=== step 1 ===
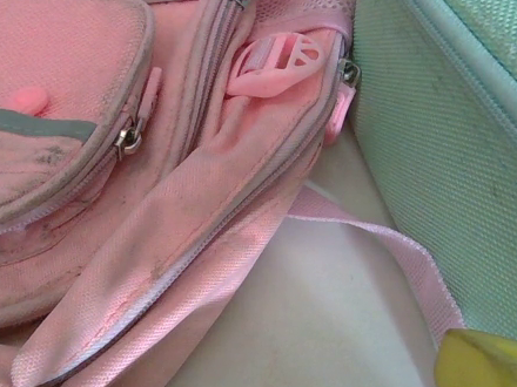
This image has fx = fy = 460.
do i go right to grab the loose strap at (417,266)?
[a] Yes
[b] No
a
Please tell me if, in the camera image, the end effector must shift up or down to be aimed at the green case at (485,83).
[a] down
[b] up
b
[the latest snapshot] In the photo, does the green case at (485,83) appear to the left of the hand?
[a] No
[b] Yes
a
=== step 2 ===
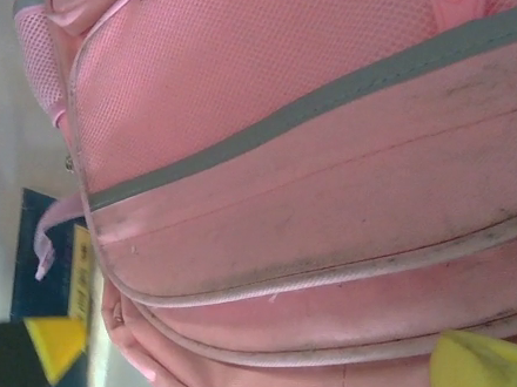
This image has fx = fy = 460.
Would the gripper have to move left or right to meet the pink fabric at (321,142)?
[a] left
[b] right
b
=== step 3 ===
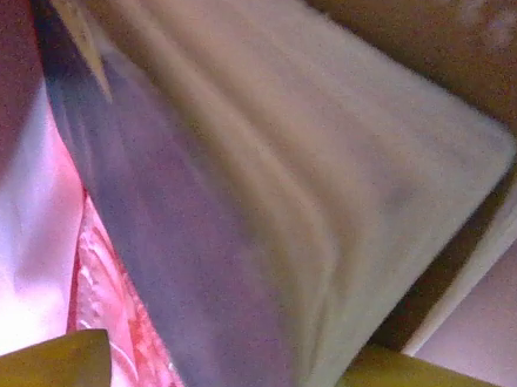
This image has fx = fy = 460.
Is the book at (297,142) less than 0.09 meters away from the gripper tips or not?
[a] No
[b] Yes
b
